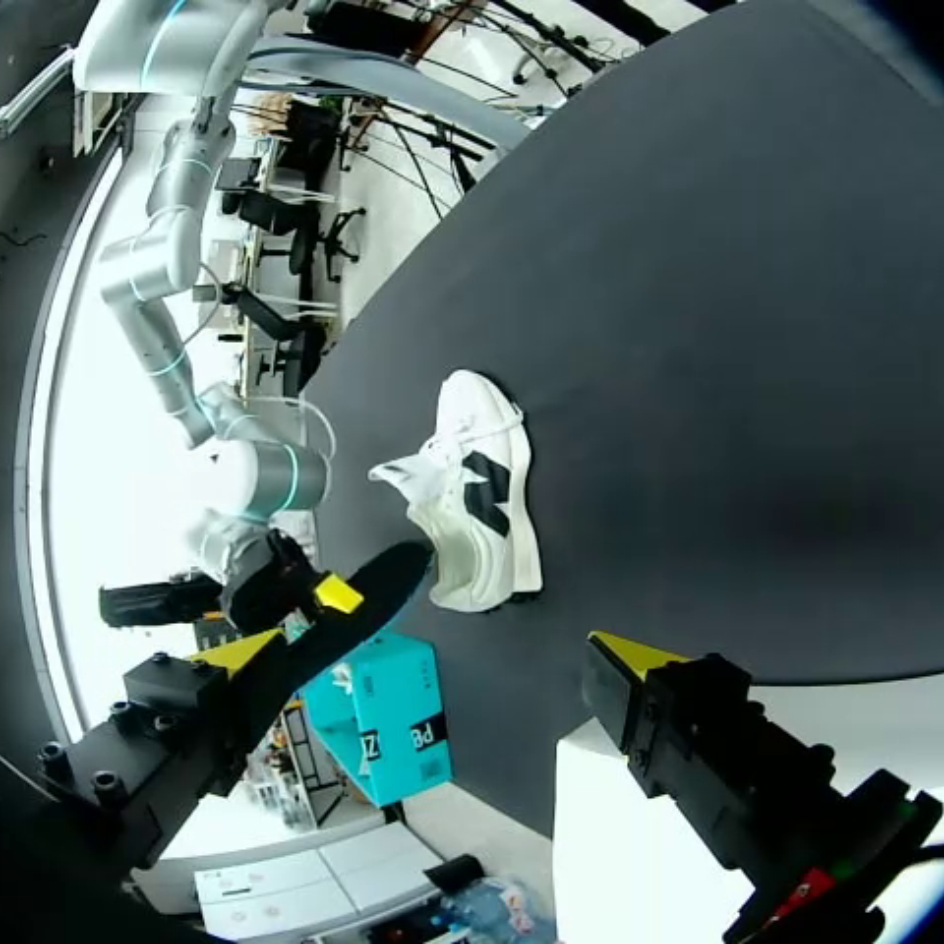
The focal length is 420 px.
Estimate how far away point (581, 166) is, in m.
0.359
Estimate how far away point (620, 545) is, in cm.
37.4
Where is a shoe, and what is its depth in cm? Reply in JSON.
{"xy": [463, 486], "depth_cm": 44.7}
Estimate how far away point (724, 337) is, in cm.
27.0
